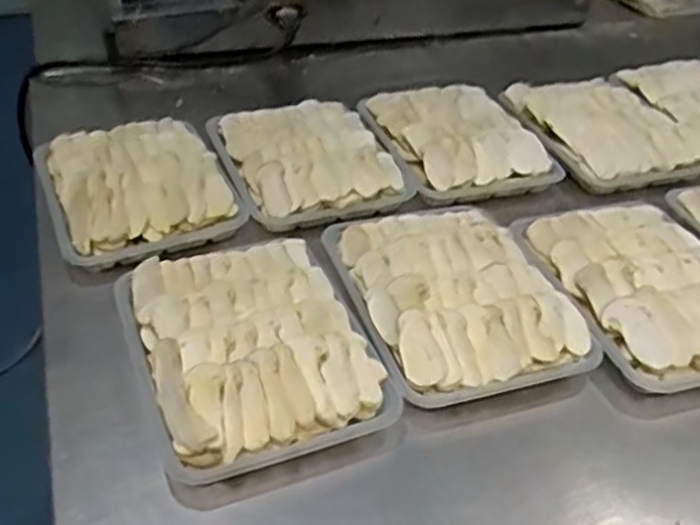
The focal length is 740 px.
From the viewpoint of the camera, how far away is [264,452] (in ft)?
1.292

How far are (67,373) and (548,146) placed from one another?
439 millimetres

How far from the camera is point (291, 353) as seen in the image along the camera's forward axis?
0.425m

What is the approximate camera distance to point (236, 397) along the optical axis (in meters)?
0.405

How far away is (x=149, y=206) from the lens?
53.9 centimetres

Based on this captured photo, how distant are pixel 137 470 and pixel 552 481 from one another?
0.226 metres

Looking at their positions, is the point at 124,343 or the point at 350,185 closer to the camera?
the point at 124,343

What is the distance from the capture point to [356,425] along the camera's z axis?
409 mm

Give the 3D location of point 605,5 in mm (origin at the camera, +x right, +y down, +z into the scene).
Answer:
(393, -396, 1142)

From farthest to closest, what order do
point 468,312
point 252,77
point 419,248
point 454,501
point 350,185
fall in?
point 252,77, point 350,185, point 419,248, point 468,312, point 454,501

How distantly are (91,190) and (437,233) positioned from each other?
0.259 meters

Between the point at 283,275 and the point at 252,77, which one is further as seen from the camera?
the point at 252,77

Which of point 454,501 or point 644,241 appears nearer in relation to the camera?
point 454,501

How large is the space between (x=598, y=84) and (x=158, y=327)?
1.733ft

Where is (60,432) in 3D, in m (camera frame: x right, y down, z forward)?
(-0.165, 0.097, 0.421)

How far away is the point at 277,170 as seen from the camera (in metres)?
0.588

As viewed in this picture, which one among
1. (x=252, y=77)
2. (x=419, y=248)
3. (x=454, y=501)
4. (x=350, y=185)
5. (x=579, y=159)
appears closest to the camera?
(x=454, y=501)

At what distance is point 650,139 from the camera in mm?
674

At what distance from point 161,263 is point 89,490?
16.4 centimetres

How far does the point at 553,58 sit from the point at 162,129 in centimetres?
55.5

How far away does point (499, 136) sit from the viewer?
63.9 cm

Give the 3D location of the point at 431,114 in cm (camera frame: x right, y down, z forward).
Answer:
(7.5, -13.6, 68.3)

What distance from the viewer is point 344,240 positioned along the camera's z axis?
54.0 cm
